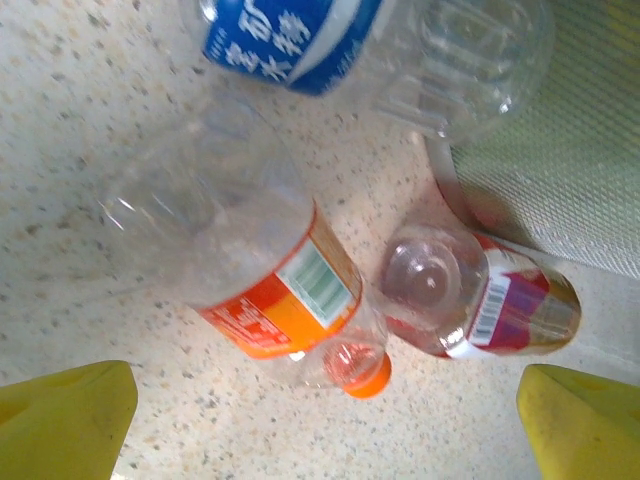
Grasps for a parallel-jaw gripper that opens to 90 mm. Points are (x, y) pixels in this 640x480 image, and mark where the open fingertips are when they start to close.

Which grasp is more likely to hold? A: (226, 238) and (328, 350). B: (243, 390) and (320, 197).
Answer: B

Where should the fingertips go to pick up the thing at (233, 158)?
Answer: [[210, 368], [346, 244]]

